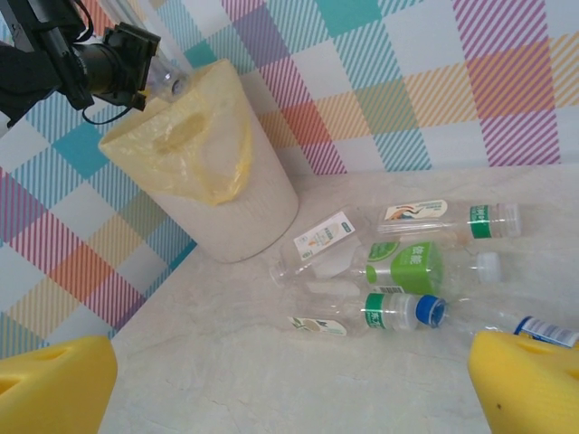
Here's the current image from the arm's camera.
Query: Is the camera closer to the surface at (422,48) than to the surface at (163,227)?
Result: Yep.
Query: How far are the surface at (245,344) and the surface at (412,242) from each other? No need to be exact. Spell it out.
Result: Two hundred seventy-one millimetres.
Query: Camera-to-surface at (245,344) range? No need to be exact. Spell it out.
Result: Five hundred six millimetres.
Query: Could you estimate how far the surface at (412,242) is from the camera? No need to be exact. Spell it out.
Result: Four hundred twenty millimetres.
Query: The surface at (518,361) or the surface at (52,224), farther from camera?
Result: The surface at (52,224).
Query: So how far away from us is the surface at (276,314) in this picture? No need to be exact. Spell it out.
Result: Five hundred twenty-three millimetres.
